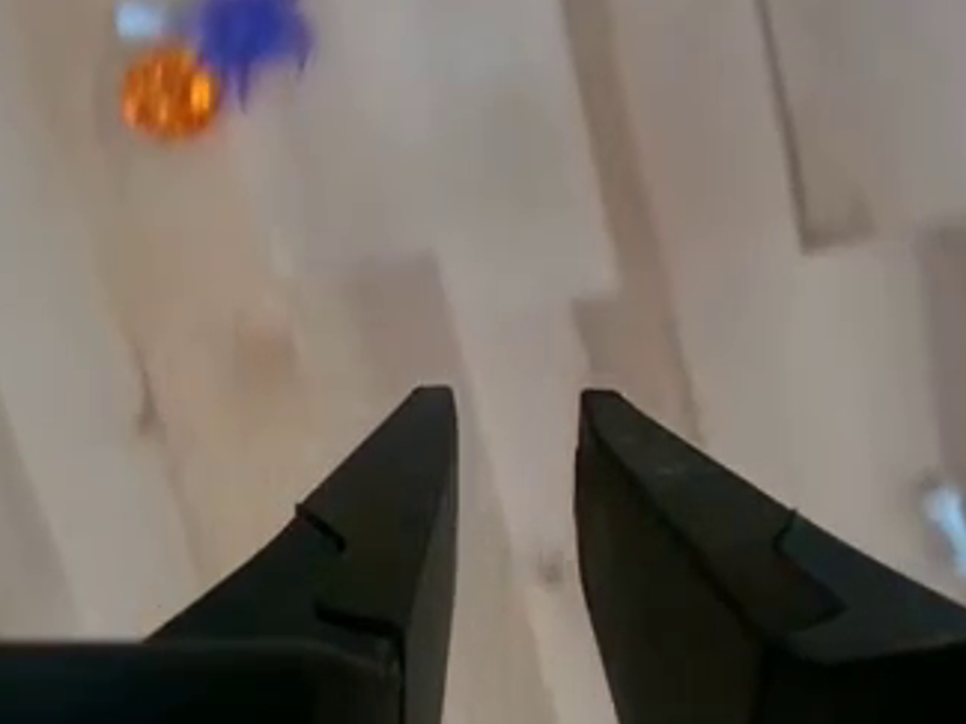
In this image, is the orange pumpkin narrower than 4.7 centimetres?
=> yes
